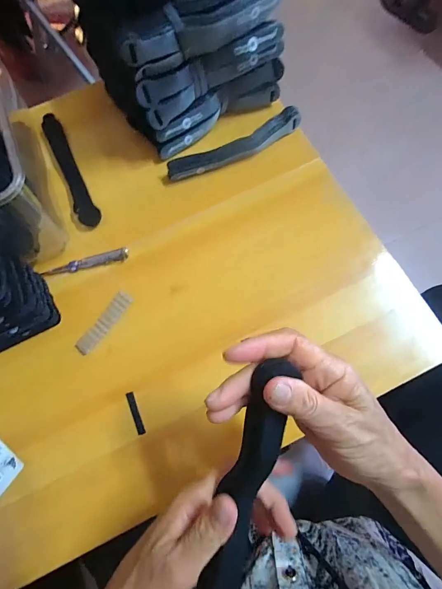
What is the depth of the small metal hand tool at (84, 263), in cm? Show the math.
Edges: (42, 276), (128, 252)
Actual size across the view ≈ 11.5 cm
Size in the image = √((128 - 42)² + (276 - 252)²) = 89 px
Focal length ≈ 320 px
Depth = focal length · actual size / size in the image = 320 · 11.5 / 89 = 41.3 cm
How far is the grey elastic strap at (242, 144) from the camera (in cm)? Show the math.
Edges: (168, 178), (301, 117)
Actual size across the view ≈ 20.0 cm
Size in the image = √((301 - 168)² + (178 - 117)²) = 146 px
Depth = focal length · actual size / size in the image = 320 · 20.0 / 146 = 43.8 cm
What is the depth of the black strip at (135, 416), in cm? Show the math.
Edges: (128, 392), (142, 435)
Actual size across the view ≈ 5.1 cm
Size in the image = √((142 - 128)² + (435 - 392)²) = 45 px
Depth = focal length · actual size / size in the image = 320 · 5.1 / 45 = 36.3 cm
